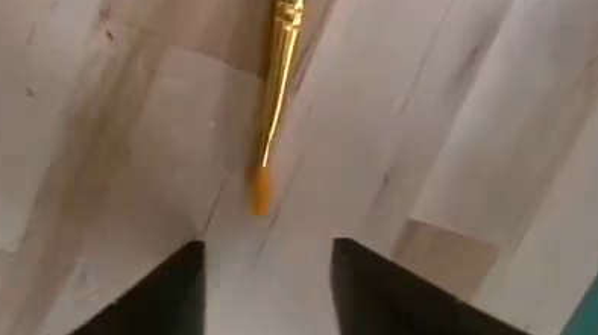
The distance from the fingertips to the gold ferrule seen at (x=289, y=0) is 2.1 inches.
